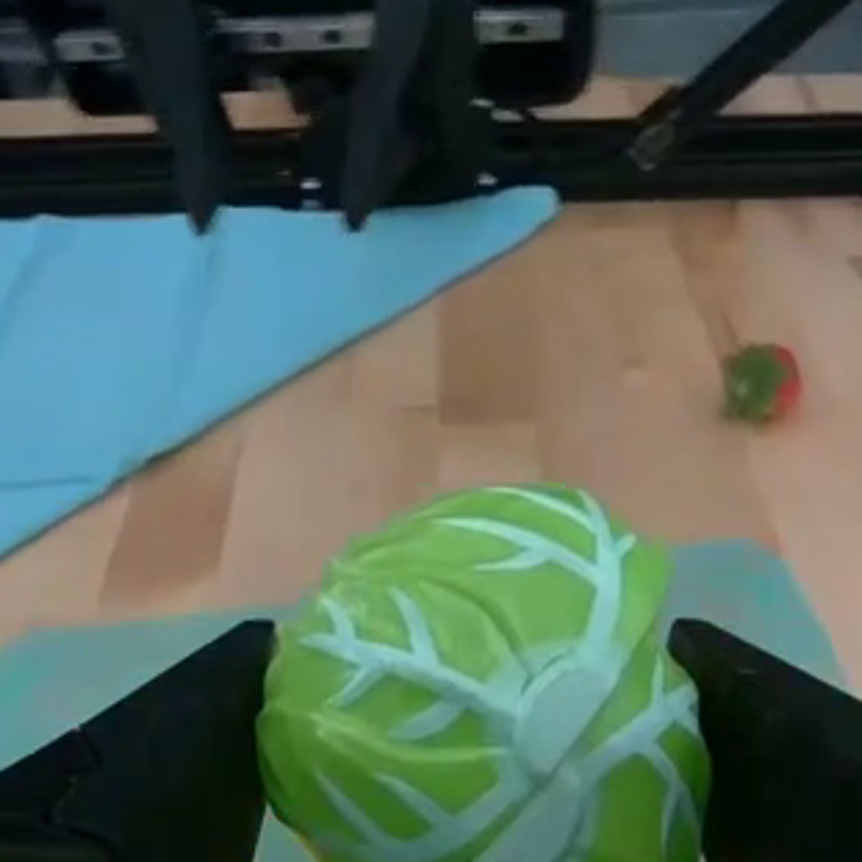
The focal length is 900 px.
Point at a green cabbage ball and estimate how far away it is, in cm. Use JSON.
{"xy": [483, 758], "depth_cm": 7.5}
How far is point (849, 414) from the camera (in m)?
0.423
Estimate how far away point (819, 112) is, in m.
0.595
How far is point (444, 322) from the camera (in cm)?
48.4
